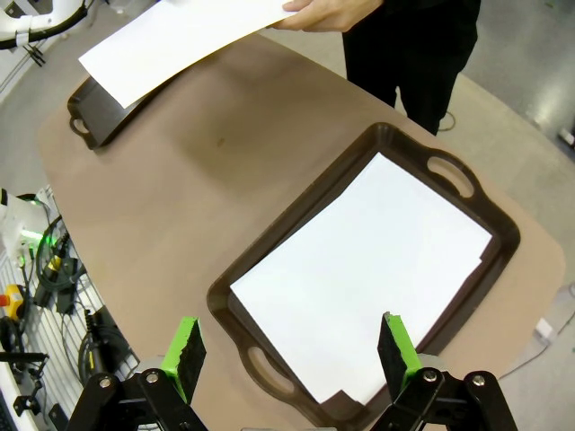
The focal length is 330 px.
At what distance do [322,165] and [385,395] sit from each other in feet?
1.174

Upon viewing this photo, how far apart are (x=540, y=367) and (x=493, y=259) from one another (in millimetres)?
1133

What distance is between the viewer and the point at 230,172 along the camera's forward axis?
0.543 metres

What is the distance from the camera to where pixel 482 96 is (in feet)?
4.609

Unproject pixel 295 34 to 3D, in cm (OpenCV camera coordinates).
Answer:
(4.2, -123.5, 183.1)

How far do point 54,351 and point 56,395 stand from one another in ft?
0.422

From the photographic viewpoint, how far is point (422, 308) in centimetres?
41.4

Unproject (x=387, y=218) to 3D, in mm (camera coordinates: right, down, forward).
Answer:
(145, -13, 462)

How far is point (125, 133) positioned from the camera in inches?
24.89

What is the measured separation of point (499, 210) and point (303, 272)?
1.023ft

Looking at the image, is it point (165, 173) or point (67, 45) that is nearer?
point (165, 173)

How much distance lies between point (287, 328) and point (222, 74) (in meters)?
0.516

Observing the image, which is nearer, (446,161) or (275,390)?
(275,390)

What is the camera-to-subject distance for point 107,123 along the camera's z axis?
0.650 meters

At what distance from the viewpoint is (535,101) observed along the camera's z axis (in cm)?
133.4

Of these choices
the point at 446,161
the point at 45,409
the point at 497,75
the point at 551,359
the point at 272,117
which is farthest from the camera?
the point at 497,75

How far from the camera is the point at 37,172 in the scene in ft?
6.627

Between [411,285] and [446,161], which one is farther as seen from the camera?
[446,161]

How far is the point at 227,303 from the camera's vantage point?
0.469 meters

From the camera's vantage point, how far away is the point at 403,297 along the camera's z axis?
0.424 m

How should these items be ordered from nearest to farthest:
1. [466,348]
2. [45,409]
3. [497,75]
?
[466,348], [45,409], [497,75]

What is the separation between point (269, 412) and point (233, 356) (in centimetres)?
9.9

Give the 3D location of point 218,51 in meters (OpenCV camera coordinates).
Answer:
(-0.158, -0.398, 0.651)
